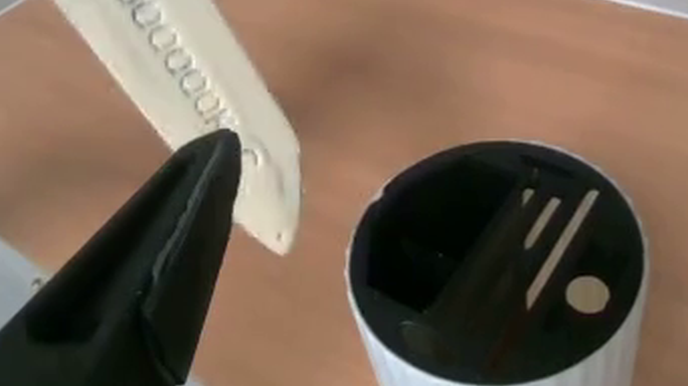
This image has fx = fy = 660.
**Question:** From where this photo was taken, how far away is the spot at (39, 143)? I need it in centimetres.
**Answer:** 84.5 cm

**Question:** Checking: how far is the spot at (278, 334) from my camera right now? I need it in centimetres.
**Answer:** 56.8 cm

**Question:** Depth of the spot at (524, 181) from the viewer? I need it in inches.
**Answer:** 13.1 in

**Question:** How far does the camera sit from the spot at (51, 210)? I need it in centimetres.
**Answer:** 75.3 cm

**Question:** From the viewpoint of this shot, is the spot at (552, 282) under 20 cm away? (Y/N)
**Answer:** N

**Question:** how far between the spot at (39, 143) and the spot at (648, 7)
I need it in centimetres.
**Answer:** 76.3 cm

